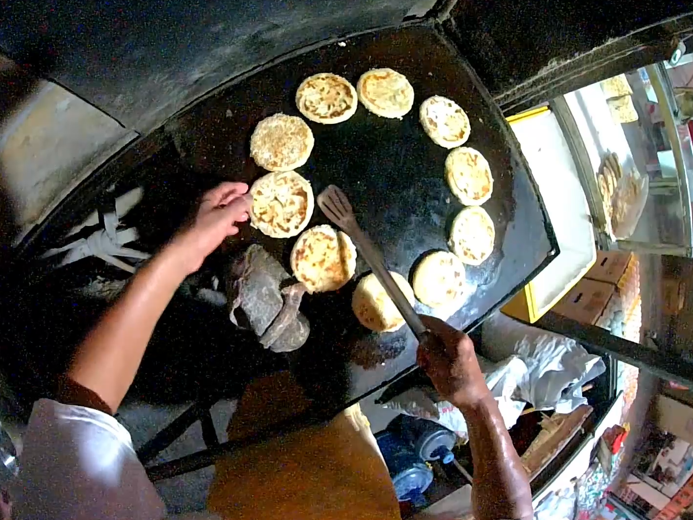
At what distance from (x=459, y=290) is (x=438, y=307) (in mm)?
50

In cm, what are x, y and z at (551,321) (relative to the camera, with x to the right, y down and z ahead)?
(95.0, 28.7, 113.2)

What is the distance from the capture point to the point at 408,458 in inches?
46.74

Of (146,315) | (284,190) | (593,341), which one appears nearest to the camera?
(146,315)

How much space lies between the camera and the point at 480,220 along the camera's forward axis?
51.4 centimetres

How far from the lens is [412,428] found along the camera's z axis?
1.196 m

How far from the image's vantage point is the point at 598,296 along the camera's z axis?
1.118 m

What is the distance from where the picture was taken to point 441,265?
50.1 centimetres

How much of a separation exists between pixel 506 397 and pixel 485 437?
932mm

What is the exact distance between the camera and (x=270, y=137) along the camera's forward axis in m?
0.446

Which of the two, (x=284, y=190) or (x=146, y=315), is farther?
(x=284, y=190)

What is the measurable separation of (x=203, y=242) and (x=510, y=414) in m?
1.389

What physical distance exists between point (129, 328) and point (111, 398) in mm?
88

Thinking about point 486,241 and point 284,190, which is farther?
point 486,241

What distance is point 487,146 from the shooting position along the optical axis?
20.68 inches

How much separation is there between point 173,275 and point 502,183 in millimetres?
588

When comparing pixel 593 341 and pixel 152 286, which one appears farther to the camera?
pixel 593 341

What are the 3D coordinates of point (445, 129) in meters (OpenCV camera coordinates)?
(0.185, -0.237, 0.494)

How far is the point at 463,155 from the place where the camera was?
0.503 meters

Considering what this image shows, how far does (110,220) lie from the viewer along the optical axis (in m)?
0.545

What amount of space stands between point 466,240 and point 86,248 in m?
0.900

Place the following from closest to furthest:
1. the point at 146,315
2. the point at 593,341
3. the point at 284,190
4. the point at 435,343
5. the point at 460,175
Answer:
the point at 146,315
the point at 435,343
the point at 284,190
the point at 460,175
the point at 593,341

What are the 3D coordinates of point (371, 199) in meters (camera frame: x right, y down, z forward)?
(0.041, -0.098, 0.483)
